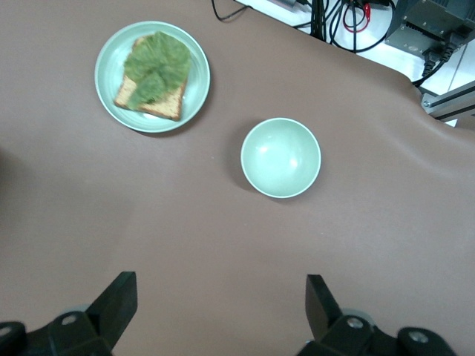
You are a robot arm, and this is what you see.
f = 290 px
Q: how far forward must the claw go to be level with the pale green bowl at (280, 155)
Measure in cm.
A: 36.9 centimetres
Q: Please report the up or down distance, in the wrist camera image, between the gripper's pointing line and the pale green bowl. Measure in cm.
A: up by 7.7 centimetres
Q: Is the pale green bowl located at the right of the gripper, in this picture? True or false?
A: true
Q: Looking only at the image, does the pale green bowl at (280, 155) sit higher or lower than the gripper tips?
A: higher
